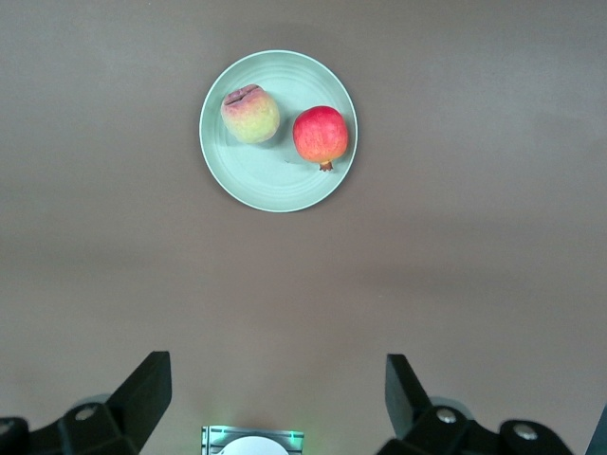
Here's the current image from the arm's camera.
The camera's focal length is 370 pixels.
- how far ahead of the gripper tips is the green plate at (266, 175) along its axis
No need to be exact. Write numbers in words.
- sixteen inches
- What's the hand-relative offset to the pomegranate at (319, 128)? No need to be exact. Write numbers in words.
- one inch to the right, then six inches up, then thirteen inches forward
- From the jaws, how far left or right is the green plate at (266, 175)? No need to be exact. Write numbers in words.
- two inches to the left
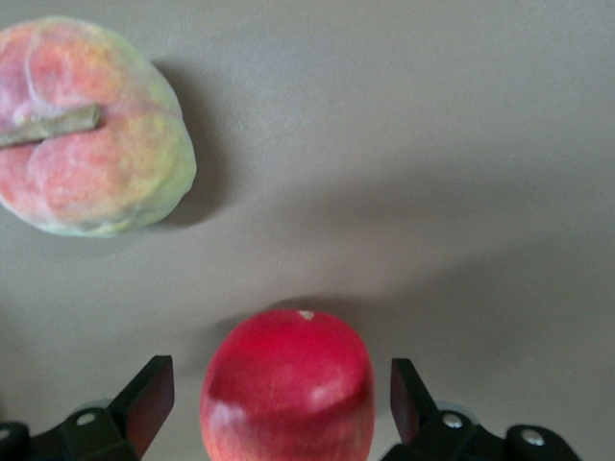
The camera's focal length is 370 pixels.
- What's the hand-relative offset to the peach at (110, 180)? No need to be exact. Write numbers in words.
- two inches to the left, then three inches up, then one inch back
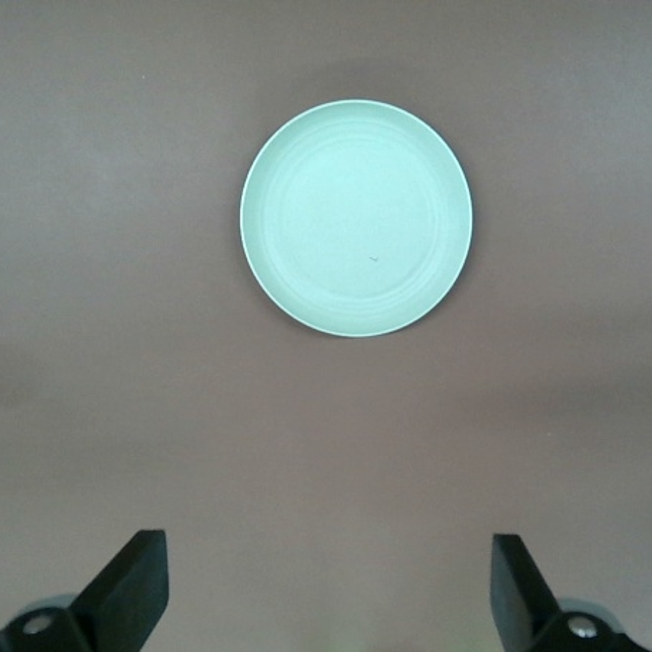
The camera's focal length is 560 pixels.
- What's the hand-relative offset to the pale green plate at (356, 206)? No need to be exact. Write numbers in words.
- zero inches to the right, then six inches up, then sixteen inches forward
